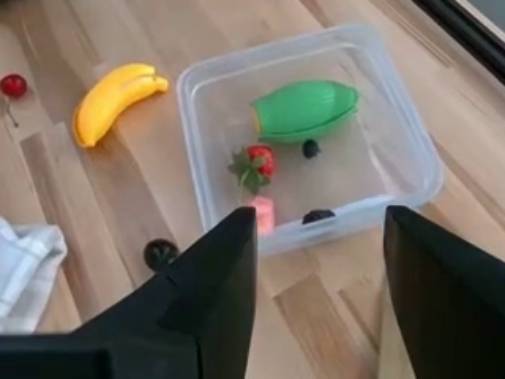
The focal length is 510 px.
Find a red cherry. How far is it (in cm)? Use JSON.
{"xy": [13, 86], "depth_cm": 49.0}
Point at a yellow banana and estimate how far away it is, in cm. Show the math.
Location: (133, 82)
Edge pixels: (73, 131), (154, 68)
Size in the image = √((154 − 73)² + (131 − 68)²) = 103 px
Physical size ≈ 9.3 cm
Distance = focal length × physical size ÷ size in the image = 510 × 9.3 ÷ 103 = 46.0 cm
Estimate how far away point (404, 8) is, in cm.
52.1
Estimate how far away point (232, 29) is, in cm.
52.7
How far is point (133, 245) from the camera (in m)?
0.410
